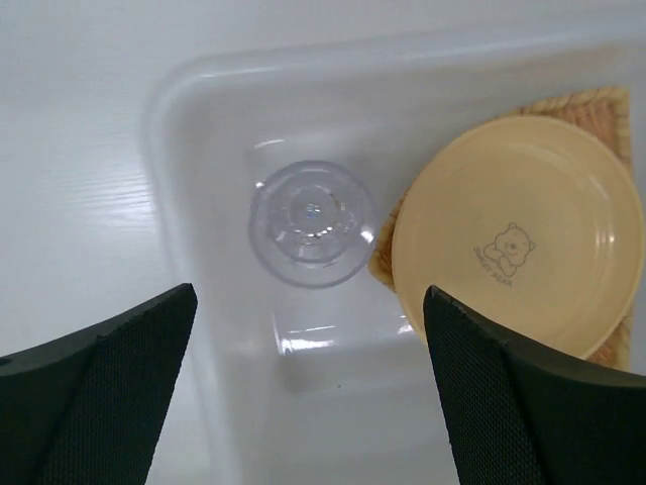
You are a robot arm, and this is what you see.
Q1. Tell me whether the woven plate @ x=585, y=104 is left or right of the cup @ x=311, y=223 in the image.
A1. right

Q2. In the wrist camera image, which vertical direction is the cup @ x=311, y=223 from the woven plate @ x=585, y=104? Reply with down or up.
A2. down

